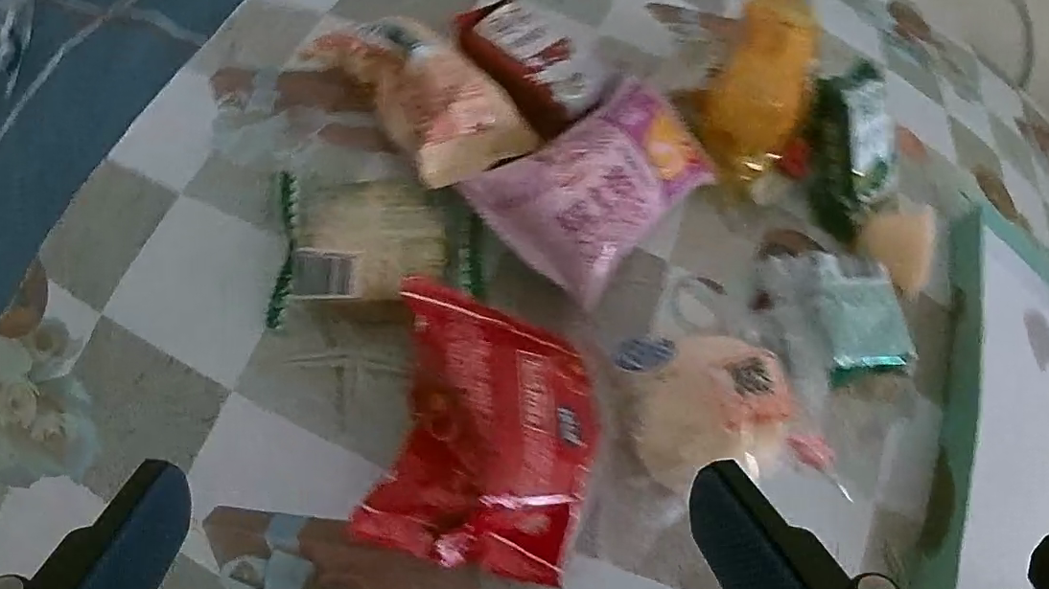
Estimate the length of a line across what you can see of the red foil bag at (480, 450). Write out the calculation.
Actual span ≈ 10.1 cm
Endpoints: (453, 567), (511, 316)
Apparent span = √((511 − 453)² + (567 − 316)²) = 258 px
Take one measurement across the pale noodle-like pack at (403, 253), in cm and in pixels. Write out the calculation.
Actual span ≈ 9.1 cm
Endpoints: (287, 250), (479, 255)
Apparent span = √((479 − 287)² + (255 − 250)²) = 192 px
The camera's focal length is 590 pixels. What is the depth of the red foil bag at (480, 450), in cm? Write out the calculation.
Depth = focal length × actual span / apparent span = 590 × 10.1 / 258 = 23.1 cm
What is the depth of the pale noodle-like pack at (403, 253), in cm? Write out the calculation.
Depth = focal length × actual span / apparent span = 590 × 9.1 / 192 = 28.0 cm
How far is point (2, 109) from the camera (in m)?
0.309
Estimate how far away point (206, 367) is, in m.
0.254
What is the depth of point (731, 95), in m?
0.262
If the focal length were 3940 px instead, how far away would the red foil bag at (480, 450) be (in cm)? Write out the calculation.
Depth = focal length × actual span / apparent span = 3940 × 10.1 / 258 = 154.2 cm
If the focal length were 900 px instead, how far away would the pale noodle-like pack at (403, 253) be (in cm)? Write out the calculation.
Depth = focal length × actual span / apparent span = 900 × 9.1 / 192 = 42.7 cm
